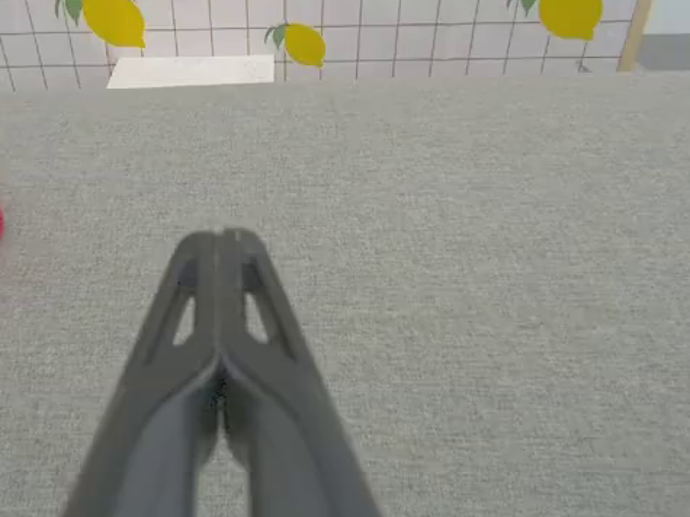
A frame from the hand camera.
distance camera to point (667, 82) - 47.5 centimetres
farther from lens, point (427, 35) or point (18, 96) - point (427, 35)
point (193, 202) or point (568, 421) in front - point (568, 421)
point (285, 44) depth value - 95.8 centimetres
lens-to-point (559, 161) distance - 38.5 centimetres
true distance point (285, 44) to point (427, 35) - 19.0 centimetres
